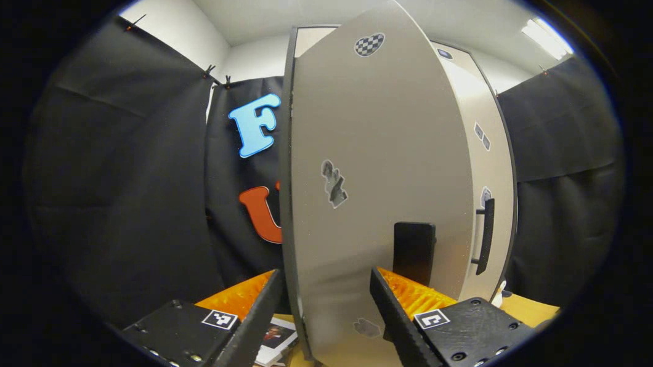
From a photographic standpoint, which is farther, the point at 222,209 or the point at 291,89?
the point at 222,209

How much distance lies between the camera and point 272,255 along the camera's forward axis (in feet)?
2.85

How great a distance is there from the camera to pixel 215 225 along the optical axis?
2.673ft

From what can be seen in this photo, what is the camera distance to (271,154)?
864 mm

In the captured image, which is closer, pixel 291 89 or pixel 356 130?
pixel 356 130

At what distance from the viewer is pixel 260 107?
2.785 ft

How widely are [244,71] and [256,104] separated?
28.05 inches

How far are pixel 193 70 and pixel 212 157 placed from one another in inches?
19.80

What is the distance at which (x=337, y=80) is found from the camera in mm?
246

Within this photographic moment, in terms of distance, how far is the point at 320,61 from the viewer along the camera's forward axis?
269 millimetres

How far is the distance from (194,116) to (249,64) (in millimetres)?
882

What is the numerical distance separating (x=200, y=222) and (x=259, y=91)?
2.466 feet

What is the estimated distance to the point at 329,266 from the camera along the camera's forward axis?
0.815 ft

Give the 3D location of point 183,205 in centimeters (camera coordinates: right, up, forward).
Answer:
(-56.4, -9.6, 63.2)

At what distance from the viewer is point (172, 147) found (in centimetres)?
58.3

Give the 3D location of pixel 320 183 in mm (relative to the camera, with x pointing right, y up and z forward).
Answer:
(-8, 0, 265)

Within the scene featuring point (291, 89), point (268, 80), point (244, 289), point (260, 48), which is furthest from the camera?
point (260, 48)
